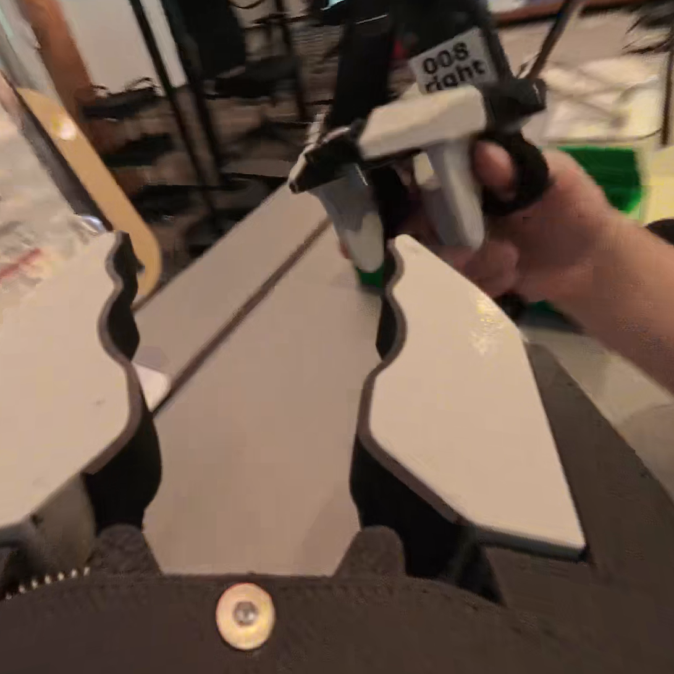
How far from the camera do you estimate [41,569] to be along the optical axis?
0.063 metres

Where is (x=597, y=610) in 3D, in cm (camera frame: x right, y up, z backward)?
(2.7, -2.9, -6.4)

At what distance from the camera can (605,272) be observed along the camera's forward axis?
12.91 inches

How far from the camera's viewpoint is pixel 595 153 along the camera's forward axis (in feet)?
2.008

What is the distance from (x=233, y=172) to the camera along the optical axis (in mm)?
1295

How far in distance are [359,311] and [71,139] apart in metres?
0.375

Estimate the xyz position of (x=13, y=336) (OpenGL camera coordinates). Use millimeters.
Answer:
(-59, 0, -82)

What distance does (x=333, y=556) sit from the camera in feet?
1.315

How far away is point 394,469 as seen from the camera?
2.90 inches

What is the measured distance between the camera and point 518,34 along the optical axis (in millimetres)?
1606

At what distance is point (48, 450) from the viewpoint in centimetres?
6.7

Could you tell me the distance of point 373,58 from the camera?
1.247 m

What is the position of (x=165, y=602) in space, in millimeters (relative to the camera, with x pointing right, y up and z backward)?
(-18, -26, -52)
